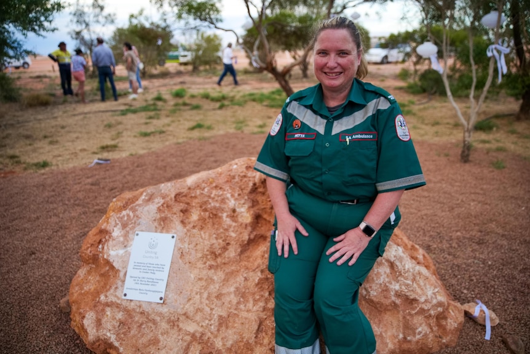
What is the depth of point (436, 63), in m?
5.43
